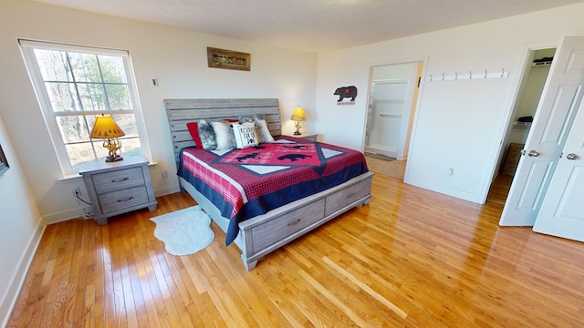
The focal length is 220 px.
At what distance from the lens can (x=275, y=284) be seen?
5.44 ft

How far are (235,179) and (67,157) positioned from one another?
85.8 inches

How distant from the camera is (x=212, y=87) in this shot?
324 cm

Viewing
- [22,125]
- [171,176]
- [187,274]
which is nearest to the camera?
[187,274]

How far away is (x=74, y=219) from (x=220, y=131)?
6.29 ft

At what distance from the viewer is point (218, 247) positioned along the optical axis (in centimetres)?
206

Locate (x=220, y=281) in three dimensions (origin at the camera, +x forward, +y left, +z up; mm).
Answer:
(1689, 558, -913)

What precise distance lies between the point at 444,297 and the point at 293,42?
369cm

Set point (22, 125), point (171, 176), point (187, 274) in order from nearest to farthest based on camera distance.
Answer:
point (187, 274) < point (22, 125) < point (171, 176)

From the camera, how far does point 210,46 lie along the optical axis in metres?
3.08

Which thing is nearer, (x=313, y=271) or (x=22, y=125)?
(x=313, y=271)

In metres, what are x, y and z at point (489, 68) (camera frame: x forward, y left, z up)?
(2.55, -2.32, 1.12)

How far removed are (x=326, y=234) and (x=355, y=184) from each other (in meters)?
0.70

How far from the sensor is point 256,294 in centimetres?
157

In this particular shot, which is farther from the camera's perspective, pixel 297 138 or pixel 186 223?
pixel 297 138

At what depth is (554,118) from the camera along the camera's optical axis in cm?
206

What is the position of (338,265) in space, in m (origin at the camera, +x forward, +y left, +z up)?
(1.85, -0.39, -0.87)

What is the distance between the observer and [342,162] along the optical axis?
8.04 ft

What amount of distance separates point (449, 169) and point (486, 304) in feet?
6.63

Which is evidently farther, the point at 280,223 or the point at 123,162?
the point at 123,162

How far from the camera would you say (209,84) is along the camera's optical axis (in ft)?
10.5

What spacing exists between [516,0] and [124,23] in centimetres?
394

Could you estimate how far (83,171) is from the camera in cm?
215
